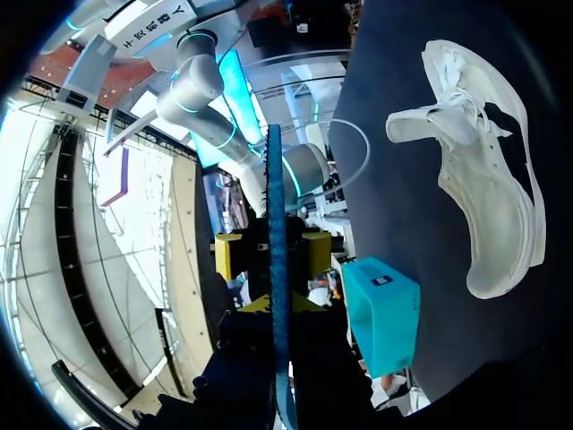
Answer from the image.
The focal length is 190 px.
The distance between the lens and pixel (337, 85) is one hundred sixty-seven centimetres.
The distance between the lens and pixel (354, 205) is eighty-five centimetres.
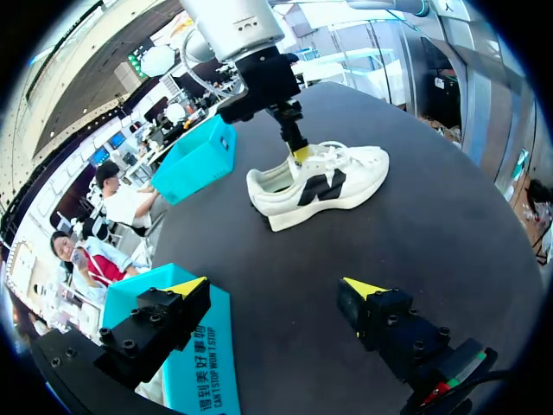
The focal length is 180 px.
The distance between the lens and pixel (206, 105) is four hundred sixty-eight centimetres.
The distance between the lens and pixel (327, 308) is twenty-four centimetres.
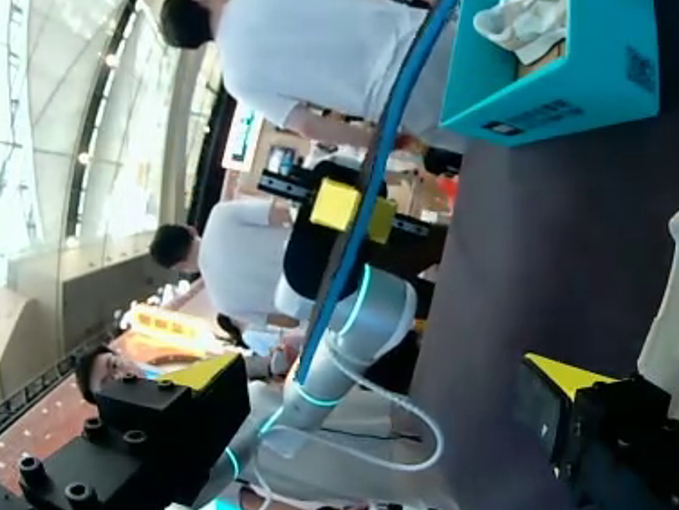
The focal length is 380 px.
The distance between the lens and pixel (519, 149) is fifty-nine centimetres.
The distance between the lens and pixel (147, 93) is five hundred fifty-two centimetres.
